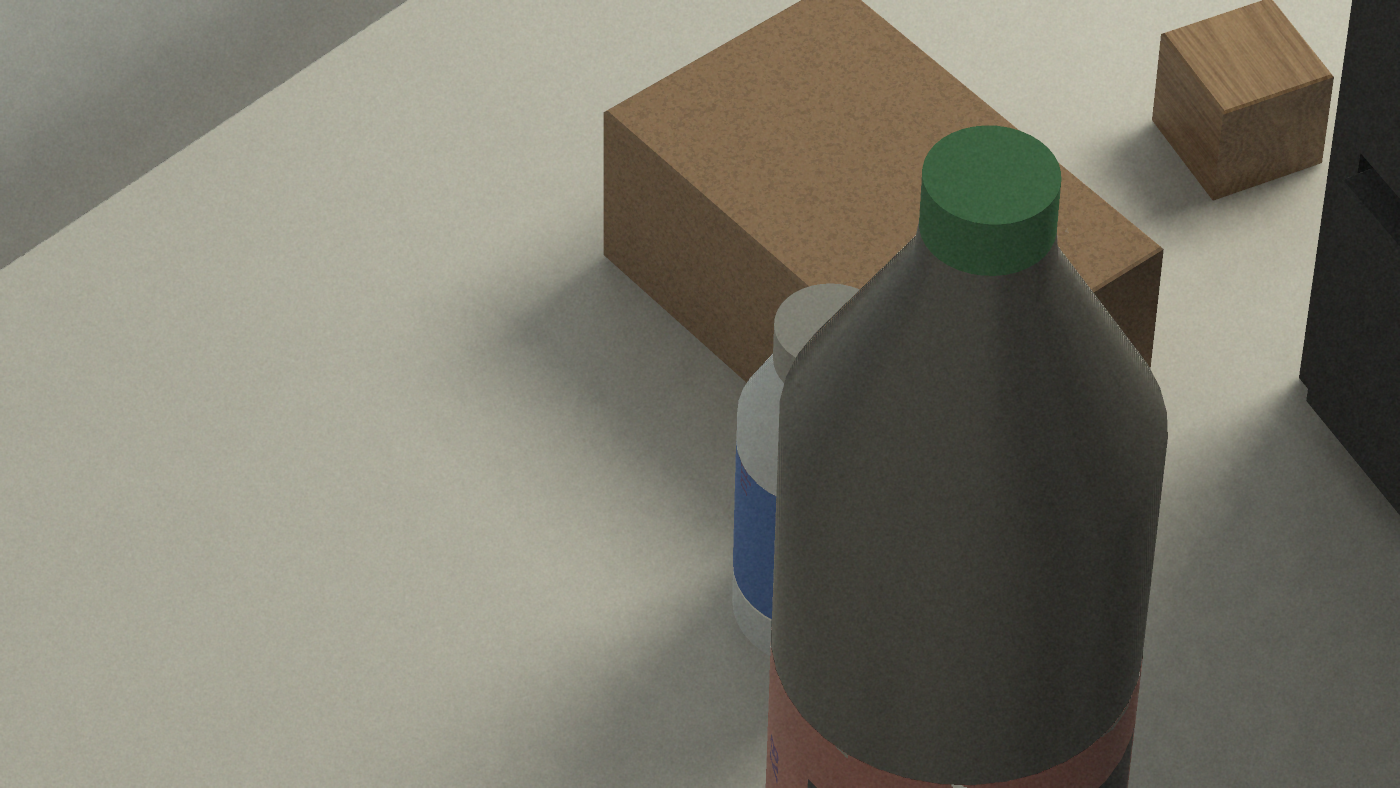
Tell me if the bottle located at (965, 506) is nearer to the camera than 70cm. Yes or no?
no

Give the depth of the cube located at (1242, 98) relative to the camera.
156cm

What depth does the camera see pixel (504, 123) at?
160cm

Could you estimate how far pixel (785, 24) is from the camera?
155cm

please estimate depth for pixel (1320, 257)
150cm

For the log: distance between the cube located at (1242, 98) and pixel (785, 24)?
14cm

